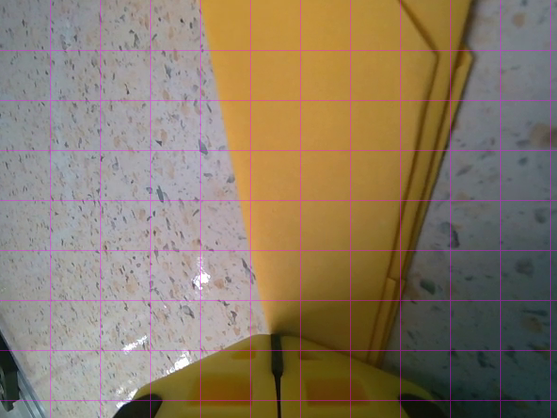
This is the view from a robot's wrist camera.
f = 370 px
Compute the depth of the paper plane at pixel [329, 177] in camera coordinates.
7.1 centimetres
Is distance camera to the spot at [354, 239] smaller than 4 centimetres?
no
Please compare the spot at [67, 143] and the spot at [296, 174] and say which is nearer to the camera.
the spot at [296, 174]
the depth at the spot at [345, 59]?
6.4 centimetres
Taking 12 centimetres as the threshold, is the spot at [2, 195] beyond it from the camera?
yes
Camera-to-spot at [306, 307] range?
8.2 centimetres
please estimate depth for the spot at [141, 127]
11.4 centimetres
